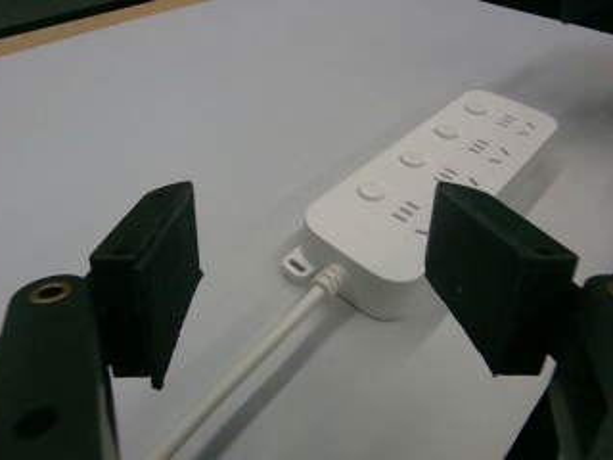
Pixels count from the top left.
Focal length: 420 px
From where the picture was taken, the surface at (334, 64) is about 41 centimeters away.
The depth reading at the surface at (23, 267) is 22 centimeters.
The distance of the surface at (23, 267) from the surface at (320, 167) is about 19 centimeters.
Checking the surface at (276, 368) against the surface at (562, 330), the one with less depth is the surface at (562, 330).
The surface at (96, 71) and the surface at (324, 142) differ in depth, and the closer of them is the surface at (324, 142).
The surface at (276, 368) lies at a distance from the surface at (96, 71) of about 34 centimeters.
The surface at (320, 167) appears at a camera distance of 30 centimeters.
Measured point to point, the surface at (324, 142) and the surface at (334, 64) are 14 centimeters apart.
